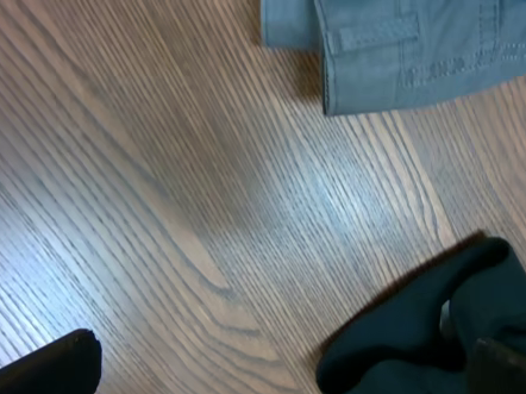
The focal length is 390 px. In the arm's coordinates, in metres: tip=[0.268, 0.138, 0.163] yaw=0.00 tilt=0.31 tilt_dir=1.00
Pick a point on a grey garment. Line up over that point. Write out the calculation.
Grey garment: at (415, 52)
Where the gripper would land: (240, 216)
Offset right in the picture ≈ 0.083 m
Offset up in the picture ≈ 0.095 m
Picture right, in the arm's axes = (cos(yaw), sin(yaw)) = (cos(0.00), sin(0.00)) = (1.000, 0.000)
Picture up, in the arm's axes = (-sin(yaw), cos(yaw)) = (0.000, 1.000)
Move = offset right × picture right + offset up × picture up = 0.083 × (1.000, 0.000) + 0.095 × (0.000, 1.000) = (0.083, 0.095) m
Goal = tip + move = (0.268, 0.138) + (0.083, 0.095) = (0.351, 0.233) m
Length of the move = √(0.083² + 0.095²) = 0.126 m
Already lined up (within 0.02 m)? 0.126 ≥ 0.02, so no
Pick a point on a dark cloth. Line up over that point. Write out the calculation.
Dark cloth: at (392, 364)
Where the gripper would land: (240, 216)
Offset right in the picture ≈ 0.107 m
Offset up in the picture ≈ -0.108 m
Picture right, in the arm's axes = (cos(yaw), sin(yaw)) = (cos(0.00), sin(0.00)) = (1.000, 0.000)
Picture up, in the arm's axes = (-sin(yaw), cos(yaw)) = (0.000, 1.000)
Move = offset right × picture right + offset up × picture up = 0.107 × (1.000, 0.000) + (-0.108) × (0.000, 1.000) = (0.107, -0.108) m
Goal = tip + move = (0.268, 0.138) + (0.107, -0.108) = (0.375, 0.030) m
Length of the move = √(0.107² + (-0.108)²) = 0.152 m
Already lined up (within 0.02 m)? 0.152 ≥ 0.02, so no
